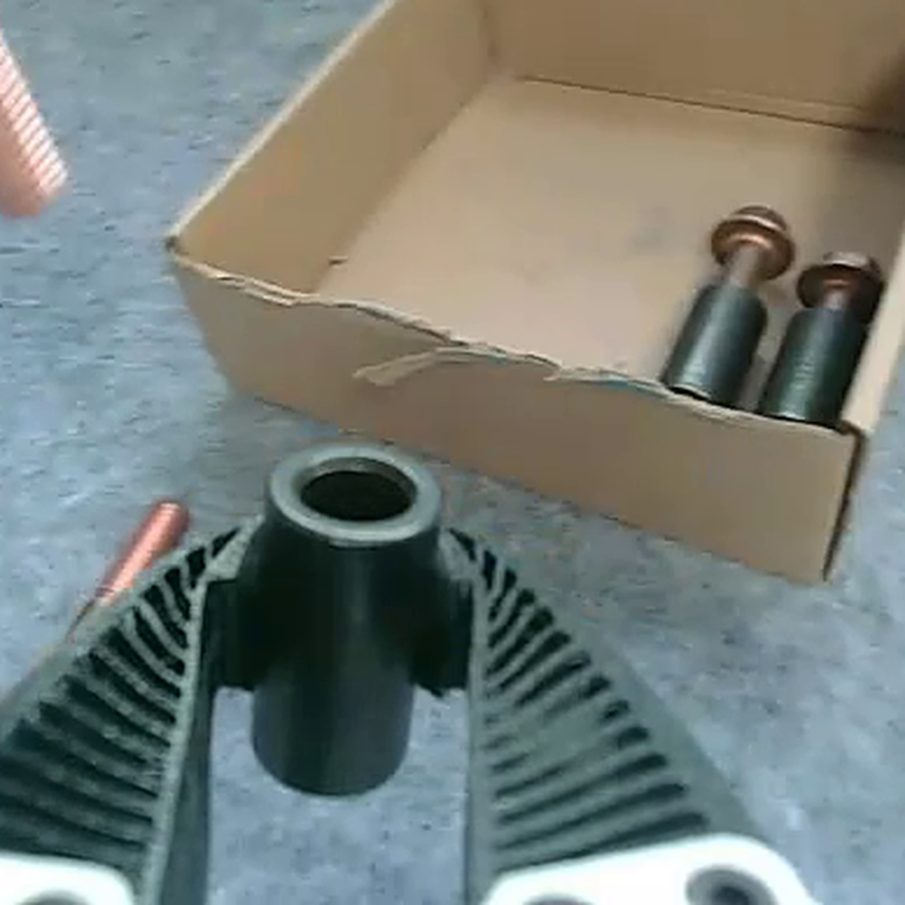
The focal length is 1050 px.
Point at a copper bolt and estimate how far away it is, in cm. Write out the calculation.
Position in the image: (752, 239)
Opposite edges: (736, 210), (767, 278)
Apparent size = sqrt((767 - 736)^2 + (278 - 210)^2) = 75 px
True size: about 1.8 cm
Distance = focal length * true size / apparent size = 1050 * 1.8 / 75 = 25.2 cm
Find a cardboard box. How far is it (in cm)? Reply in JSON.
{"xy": [451, 262], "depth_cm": 29.6}
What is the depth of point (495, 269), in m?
0.291
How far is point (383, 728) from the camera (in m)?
0.115
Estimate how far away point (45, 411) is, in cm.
28.4
